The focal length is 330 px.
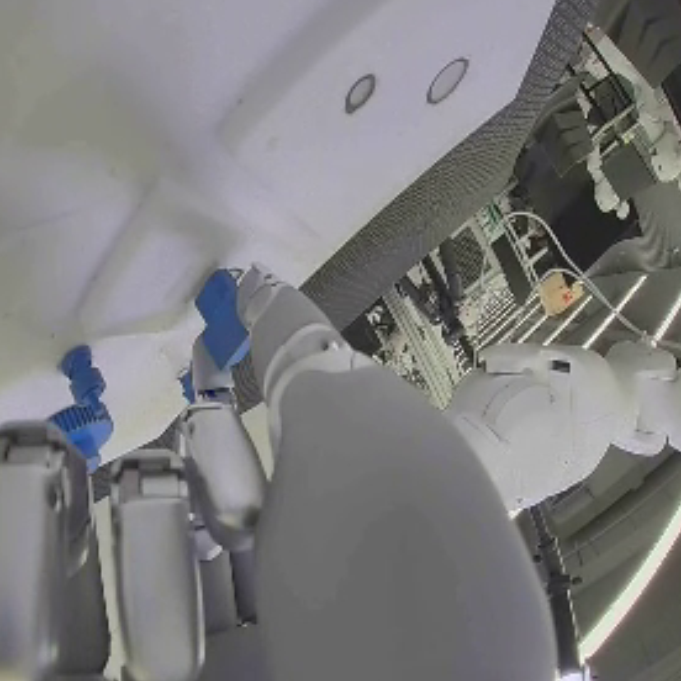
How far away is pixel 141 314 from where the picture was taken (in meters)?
0.118

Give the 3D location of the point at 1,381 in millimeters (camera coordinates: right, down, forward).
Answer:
(-108, 4, 72)

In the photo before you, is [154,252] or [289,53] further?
[154,252]

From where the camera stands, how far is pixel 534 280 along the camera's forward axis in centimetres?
404.3

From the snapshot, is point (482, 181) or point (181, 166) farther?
point (482, 181)

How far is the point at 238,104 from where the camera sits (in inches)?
3.10

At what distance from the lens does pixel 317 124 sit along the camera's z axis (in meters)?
0.106

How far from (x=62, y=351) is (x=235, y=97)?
0.293 feet

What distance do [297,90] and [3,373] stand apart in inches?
4.49

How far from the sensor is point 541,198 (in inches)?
116.95

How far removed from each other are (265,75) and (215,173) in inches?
1.12

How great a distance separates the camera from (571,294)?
3.769 metres

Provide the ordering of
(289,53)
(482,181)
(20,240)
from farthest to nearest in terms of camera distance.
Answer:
(482,181) > (289,53) > (20,240)

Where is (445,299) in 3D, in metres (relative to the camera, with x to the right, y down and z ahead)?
(0.237, -0.078, 0.752)

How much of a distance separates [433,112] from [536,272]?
15.419 ft

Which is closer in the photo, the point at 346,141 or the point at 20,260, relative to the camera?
the point at 20,260

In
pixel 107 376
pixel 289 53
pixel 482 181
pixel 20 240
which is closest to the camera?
pixel 20 240

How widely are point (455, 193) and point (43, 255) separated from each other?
0.395m

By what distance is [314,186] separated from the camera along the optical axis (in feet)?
0.452

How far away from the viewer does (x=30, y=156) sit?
0.045 meters

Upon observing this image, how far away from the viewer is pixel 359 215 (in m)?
0.196

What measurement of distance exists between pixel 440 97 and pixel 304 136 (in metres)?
0.072

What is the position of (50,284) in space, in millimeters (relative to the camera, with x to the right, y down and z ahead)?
(-78, -16, 70)
